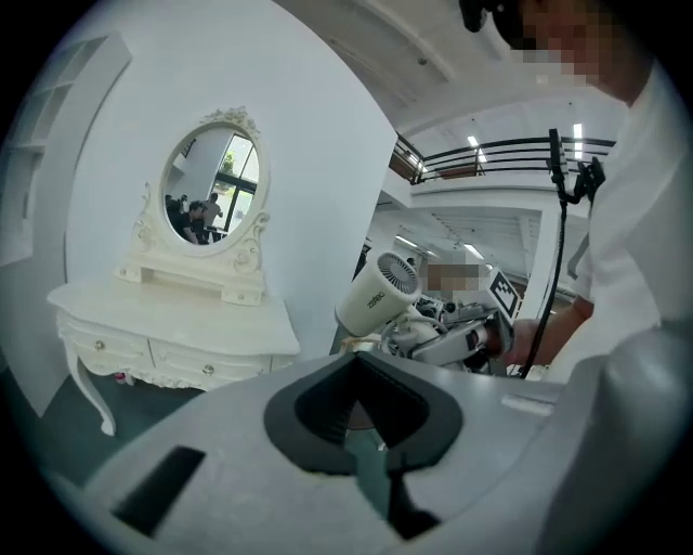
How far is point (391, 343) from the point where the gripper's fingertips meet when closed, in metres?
0.096

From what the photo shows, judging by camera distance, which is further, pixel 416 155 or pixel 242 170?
pixel 416 155

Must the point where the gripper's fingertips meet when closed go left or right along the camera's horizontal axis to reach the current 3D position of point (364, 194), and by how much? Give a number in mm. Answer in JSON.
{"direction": "right", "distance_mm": 90}

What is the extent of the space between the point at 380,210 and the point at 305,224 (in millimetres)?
3425

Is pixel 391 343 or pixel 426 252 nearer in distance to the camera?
pixel 391 343

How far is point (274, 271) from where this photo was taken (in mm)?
827

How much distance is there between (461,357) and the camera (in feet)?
0.514

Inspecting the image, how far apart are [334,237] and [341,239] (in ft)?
0.170

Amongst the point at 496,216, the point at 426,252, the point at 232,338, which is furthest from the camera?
the point at 426,252

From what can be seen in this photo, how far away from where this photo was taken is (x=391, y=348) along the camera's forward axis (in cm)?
18.9

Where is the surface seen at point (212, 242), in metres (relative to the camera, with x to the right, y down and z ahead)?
(-0.649, -0.160, 0.641)

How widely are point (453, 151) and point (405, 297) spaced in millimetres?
3853

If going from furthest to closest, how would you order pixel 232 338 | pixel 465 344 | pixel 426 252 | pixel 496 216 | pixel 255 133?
pixel 426 252
pixel 496 216
pixel 255 133
pixel 232 338
pixel 465 344

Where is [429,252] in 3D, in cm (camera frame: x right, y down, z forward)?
(233.5, -68.8, 444.5)

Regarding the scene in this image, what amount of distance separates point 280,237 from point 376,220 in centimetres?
345.0

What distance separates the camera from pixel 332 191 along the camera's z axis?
0.868 meters

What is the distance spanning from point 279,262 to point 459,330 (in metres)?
0.841

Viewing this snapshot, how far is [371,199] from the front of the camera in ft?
3.337

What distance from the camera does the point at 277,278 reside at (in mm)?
844

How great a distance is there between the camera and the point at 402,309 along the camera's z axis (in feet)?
0.588

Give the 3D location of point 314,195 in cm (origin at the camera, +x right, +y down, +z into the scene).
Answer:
(-18.6, -43.5, 82.6)

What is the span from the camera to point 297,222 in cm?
82.1

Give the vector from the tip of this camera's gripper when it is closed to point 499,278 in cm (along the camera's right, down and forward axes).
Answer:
(20.2, -5.0, 7.0)

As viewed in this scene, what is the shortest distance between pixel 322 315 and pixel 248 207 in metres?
0.768

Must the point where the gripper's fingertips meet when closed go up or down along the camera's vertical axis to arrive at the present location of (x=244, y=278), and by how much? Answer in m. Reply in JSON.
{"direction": "up", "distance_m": 0.042}

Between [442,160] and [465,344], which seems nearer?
[465,344]

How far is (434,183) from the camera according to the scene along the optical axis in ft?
8.798
